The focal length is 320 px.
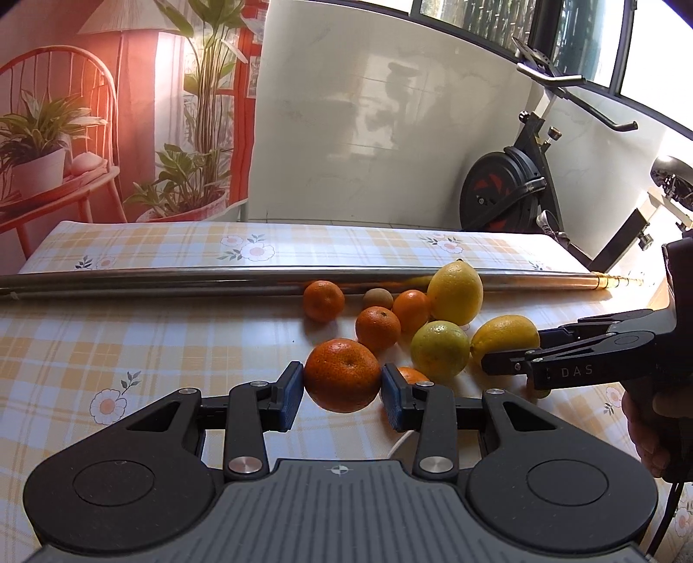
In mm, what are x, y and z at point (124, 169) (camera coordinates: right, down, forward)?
(-549, -311, 644)

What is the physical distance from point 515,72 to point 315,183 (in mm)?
1126

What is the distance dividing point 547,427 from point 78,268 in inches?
16.28

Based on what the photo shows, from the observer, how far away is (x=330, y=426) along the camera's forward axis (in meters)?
0.206

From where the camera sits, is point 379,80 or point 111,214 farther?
point 379,80

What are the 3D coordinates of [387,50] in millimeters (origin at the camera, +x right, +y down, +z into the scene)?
(188, -971, 1025)

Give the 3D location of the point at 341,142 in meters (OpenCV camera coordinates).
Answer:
(0.000, -0.629, 1.254)

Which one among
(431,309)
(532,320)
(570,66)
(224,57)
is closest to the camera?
(431,309)

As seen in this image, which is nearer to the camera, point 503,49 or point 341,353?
point 341,353

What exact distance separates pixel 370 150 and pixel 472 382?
4.124ft

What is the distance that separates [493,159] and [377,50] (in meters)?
0.660

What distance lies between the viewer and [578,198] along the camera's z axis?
1031 millimetres

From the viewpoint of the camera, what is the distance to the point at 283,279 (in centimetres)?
28.7

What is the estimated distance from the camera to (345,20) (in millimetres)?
913

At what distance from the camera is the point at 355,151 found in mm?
1296

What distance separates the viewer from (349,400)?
13.0 cm

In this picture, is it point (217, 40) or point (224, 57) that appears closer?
point (217, 40)

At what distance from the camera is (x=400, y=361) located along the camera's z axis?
26.3cm

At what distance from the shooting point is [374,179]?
1401 mm

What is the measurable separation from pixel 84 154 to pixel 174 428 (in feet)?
2.580

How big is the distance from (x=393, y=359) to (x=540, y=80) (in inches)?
38.54

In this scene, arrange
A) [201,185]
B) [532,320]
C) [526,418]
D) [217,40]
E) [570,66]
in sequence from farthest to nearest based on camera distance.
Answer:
[570,66]
[201,185]
[217,40]
[532,320]
[526,418]

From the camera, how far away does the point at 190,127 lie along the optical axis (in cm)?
75.4
